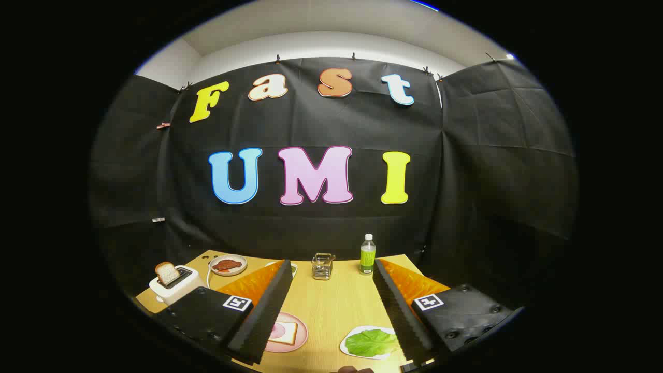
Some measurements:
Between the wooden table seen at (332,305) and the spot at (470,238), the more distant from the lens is the spot at (470,238).
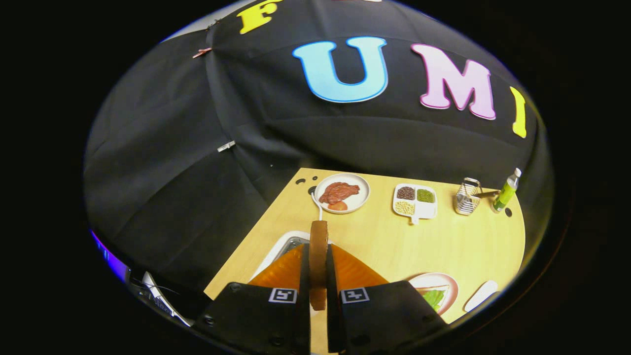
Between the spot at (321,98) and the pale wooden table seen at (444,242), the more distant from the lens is the spot at (321,98).
